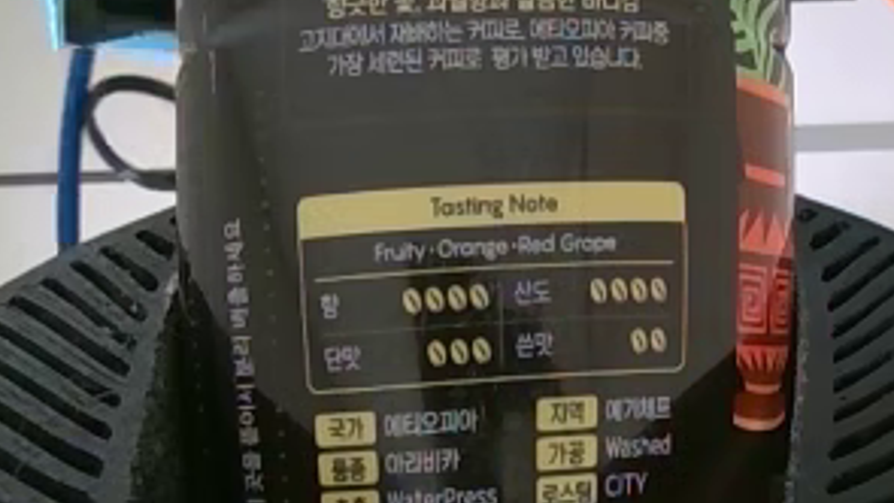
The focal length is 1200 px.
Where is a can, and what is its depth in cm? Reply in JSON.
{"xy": [486, 83], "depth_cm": 9.5}
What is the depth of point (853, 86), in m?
2.944
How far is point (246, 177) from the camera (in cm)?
9.6
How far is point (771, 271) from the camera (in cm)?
10.4
